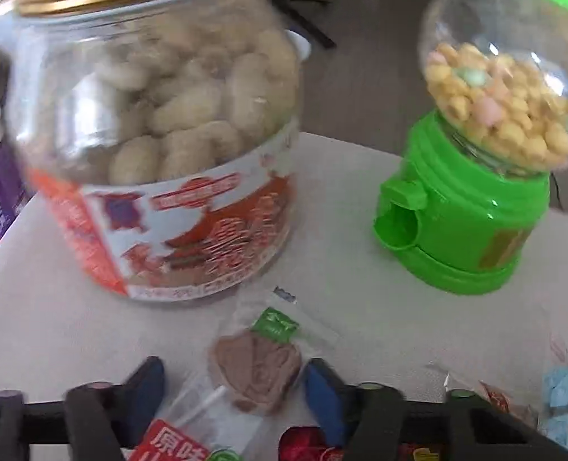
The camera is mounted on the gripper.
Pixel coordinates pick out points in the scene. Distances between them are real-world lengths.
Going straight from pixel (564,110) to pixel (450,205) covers 6.4 centimetres.
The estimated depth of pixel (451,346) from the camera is 17.3 centimetres.
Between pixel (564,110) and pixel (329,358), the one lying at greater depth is pixel (329,358).
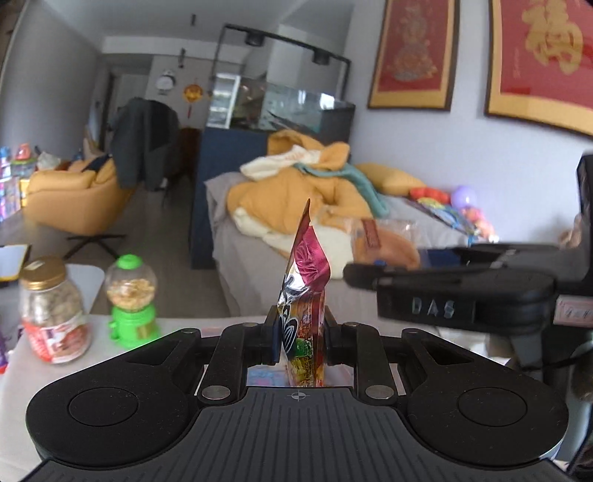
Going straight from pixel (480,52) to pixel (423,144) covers 61.6 centimetres.
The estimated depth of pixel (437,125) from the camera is 118.6 centimetres.
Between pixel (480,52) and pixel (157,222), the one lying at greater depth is pixel (157,222).
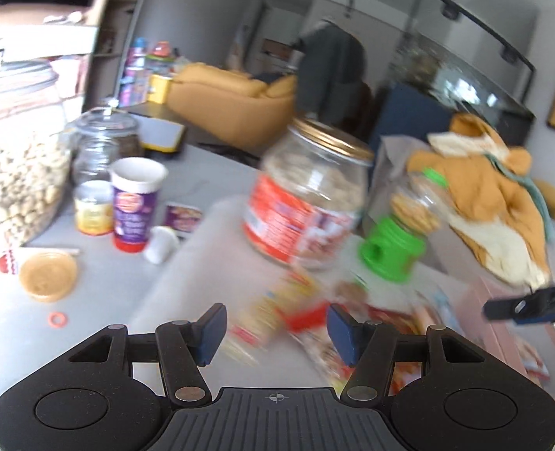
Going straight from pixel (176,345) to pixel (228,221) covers 26.8 centimetres.
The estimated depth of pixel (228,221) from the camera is 34.3 centimetres.
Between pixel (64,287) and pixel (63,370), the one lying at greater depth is pixel (64,287).
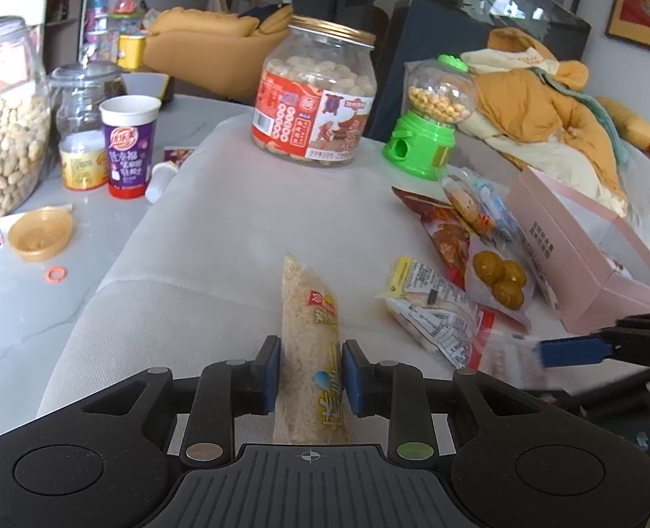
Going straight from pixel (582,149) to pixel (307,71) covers 95.1 centimetres.
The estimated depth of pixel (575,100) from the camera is 97.0 centimetres.
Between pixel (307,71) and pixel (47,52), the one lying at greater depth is pixel (47,52).
